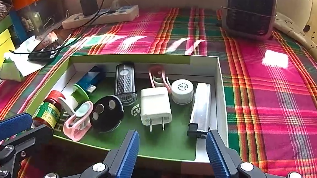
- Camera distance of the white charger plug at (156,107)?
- The depth is 18.3 cm.
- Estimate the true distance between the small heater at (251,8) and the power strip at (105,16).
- Straight line: 37.7 cm.
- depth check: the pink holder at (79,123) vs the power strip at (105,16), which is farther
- The power strip is deeper.
